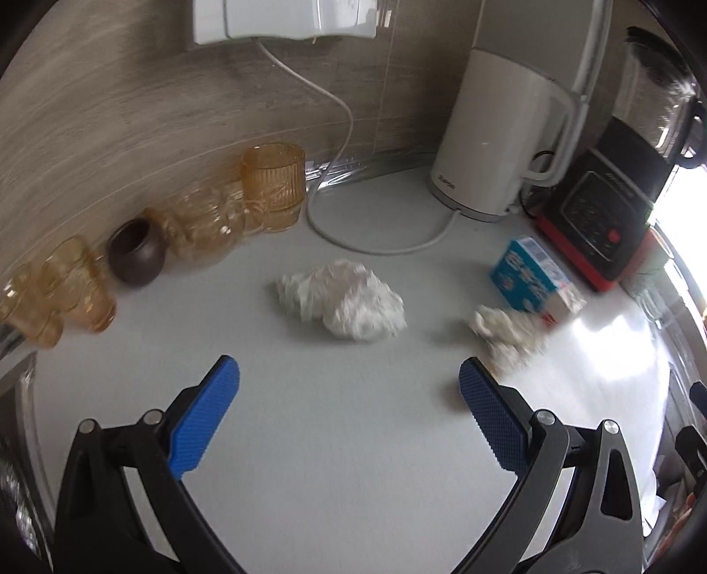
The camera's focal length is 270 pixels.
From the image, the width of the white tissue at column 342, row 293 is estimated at 0.08 m.
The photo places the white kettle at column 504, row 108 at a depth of 0.25 m.
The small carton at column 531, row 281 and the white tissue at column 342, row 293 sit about 0.20 m from each other.
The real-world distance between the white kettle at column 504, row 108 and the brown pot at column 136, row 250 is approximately 0.45 m.
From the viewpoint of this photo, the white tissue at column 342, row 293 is 0.22 m away.
